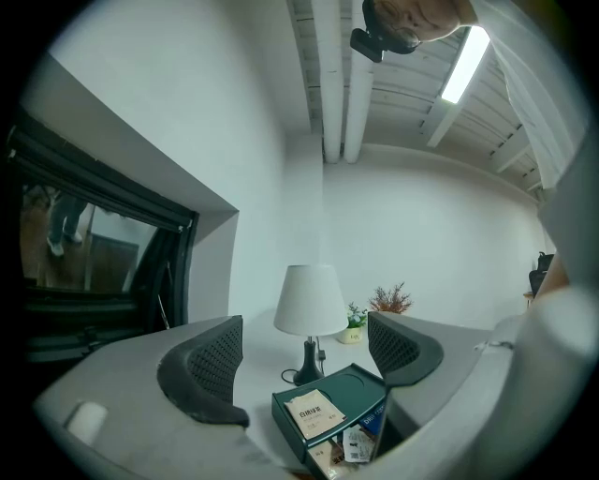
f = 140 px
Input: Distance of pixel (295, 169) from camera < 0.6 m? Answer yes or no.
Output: No
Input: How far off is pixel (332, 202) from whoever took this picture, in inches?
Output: 55.3 in
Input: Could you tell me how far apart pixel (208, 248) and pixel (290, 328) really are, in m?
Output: 0.574 m
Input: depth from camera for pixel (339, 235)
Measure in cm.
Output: 133.3 cm
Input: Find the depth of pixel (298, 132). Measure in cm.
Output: 136.5 cm
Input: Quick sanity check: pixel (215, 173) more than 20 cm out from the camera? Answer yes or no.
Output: Yes
